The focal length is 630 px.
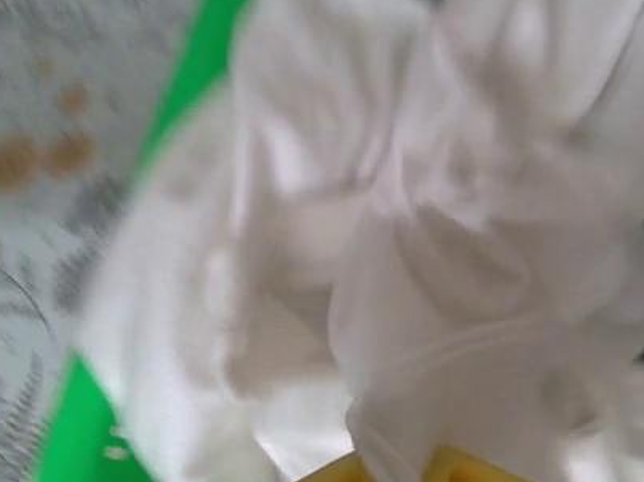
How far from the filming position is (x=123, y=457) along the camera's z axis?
0.732ft

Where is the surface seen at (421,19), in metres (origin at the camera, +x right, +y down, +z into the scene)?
(0.037, -0.082, 0.229)

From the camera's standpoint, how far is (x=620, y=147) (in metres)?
0.173

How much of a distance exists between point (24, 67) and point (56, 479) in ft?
0.995

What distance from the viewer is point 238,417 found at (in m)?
0.191

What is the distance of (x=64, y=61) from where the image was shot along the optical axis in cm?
41.6

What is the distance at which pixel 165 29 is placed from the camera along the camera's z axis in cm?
40.3

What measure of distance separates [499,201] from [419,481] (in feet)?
0.367

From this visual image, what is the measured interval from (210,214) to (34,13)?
1.038 feet

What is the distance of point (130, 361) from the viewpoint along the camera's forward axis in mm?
203

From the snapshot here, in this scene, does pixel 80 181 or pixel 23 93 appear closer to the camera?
pixel 80 181

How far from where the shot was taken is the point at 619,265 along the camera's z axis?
0.169 metres

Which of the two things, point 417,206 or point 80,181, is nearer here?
point 417,206

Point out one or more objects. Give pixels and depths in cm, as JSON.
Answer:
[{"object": "pale t-shirt", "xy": [518, 179], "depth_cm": 17.7}]

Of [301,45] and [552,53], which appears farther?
[301,45]

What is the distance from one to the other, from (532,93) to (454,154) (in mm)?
30

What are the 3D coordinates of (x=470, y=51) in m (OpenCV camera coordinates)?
(0.047, -0.060, 0.195)

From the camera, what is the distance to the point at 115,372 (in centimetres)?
20.9
